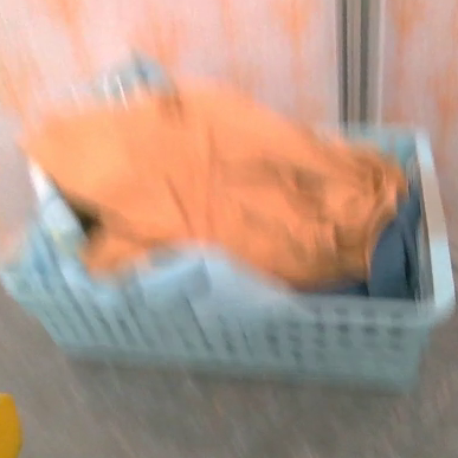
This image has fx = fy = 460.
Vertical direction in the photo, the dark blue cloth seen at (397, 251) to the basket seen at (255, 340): down.
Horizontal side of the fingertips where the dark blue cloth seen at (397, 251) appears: right
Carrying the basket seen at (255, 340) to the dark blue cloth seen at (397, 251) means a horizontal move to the right in the frame.
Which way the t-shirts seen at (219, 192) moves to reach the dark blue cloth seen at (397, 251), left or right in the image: right.
